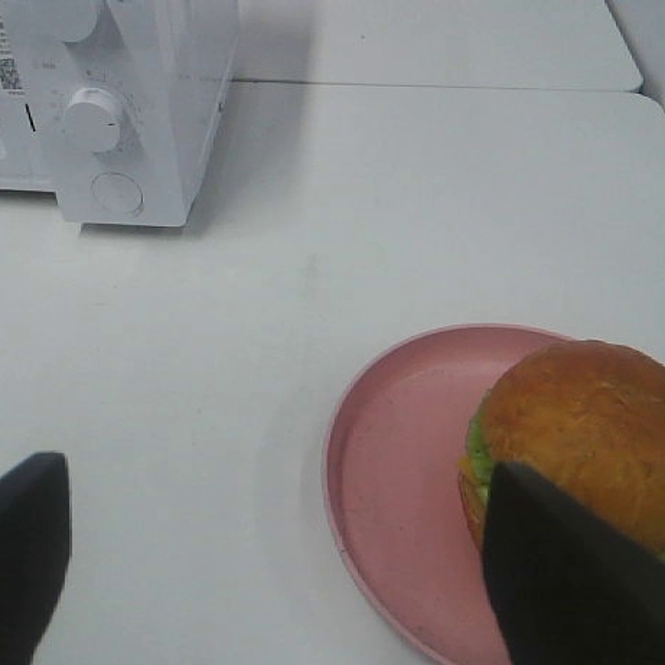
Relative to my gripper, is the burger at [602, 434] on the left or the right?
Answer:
right
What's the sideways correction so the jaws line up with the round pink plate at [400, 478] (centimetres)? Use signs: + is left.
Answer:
-6.1
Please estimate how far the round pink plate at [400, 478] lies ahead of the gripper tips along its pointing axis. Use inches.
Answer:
9.2
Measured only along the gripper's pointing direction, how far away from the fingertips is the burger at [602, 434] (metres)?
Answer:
0.145
